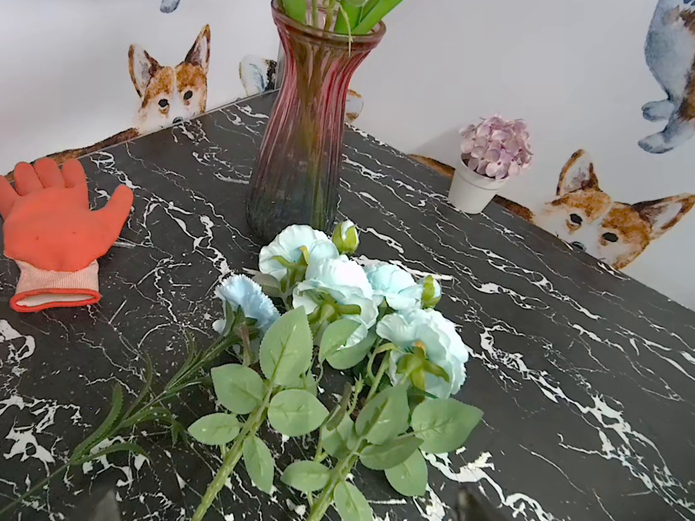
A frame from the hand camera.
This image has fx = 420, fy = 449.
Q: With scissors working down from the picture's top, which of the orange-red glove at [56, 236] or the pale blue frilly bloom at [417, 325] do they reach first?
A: the orange-red glove
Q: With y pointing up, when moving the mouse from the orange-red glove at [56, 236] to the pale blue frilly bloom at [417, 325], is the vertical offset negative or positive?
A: negative
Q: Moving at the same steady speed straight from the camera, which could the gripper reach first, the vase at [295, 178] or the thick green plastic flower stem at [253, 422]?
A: the thick green plastic flower stem
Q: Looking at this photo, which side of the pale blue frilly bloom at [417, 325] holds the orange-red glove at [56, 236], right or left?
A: left
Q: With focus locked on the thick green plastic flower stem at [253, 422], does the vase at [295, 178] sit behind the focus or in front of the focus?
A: behind the focus
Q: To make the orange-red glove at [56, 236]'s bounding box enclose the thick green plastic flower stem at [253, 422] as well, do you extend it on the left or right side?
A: right
